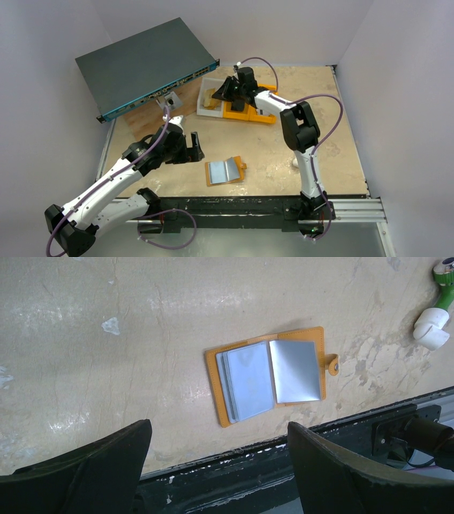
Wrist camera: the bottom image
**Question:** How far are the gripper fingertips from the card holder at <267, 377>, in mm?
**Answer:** 170 mm

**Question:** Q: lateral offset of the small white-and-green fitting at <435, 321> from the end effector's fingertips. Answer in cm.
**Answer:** 36 cm right

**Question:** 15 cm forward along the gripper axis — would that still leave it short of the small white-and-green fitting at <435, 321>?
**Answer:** yes

